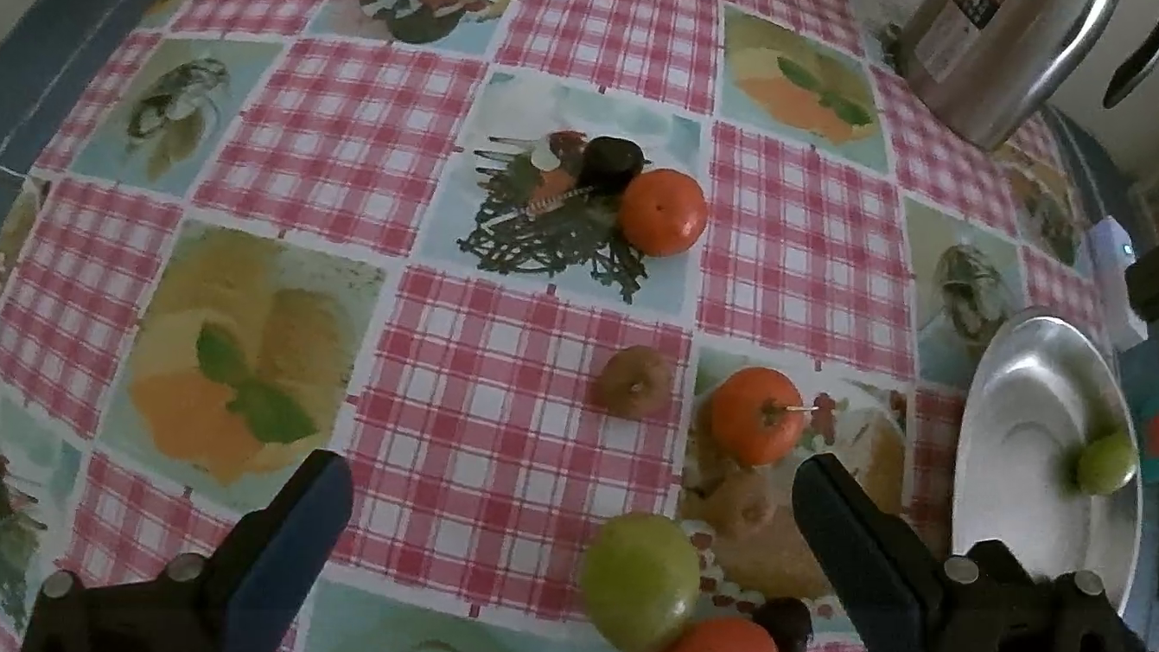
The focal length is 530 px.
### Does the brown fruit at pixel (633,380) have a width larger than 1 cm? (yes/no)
Yes.

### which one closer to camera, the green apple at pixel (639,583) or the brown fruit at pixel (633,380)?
The green apple.

